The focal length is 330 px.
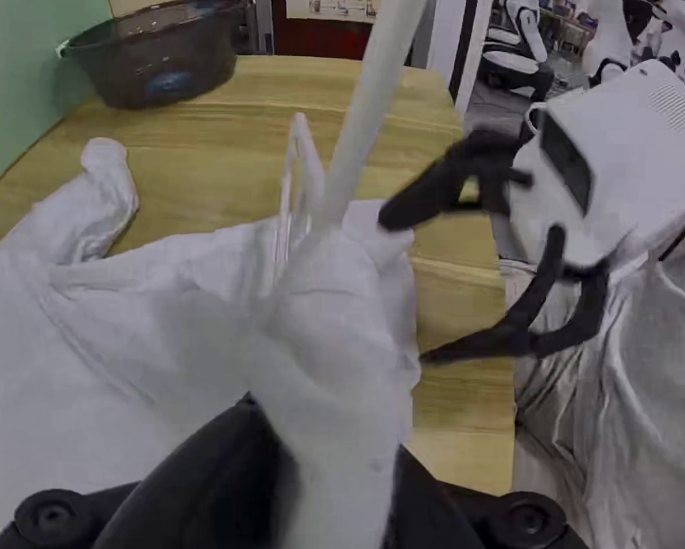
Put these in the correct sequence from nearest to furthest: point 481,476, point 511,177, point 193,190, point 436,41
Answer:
point 511,177 → point 481,476 → point 193,190 → point 436,41

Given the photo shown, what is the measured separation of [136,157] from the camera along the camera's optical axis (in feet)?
1.231

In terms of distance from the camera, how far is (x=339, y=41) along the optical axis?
42.20 inches

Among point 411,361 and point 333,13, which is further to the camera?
point 333,13

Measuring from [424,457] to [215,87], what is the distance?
2.062ft

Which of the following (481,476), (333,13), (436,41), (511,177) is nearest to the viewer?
(511,177)

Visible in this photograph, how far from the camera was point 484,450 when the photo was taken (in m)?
0.214

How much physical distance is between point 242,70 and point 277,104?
0.639 ft

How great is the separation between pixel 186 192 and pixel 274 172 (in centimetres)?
10.7

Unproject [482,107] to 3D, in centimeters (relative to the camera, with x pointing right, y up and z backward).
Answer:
(108.3, 119.0, -208.9)

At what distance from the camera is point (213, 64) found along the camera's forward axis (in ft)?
1.509

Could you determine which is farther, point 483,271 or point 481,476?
point 483,271

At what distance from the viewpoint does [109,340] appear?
0.213 meters

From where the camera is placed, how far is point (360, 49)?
1090mm

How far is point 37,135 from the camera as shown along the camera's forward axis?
39.2 centimetres

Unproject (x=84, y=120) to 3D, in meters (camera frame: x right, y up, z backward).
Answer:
(-0.485, 0.289, -0.438)

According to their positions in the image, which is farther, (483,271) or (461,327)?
(483,271)

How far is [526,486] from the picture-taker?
0.287 m

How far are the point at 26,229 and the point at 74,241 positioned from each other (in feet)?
0.281

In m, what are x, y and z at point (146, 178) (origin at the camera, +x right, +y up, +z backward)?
(-0.247, 0.120, -0.349)

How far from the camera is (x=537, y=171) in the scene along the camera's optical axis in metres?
0.150

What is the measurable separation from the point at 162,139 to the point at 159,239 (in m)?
0.211

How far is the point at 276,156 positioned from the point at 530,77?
2916 millimetres
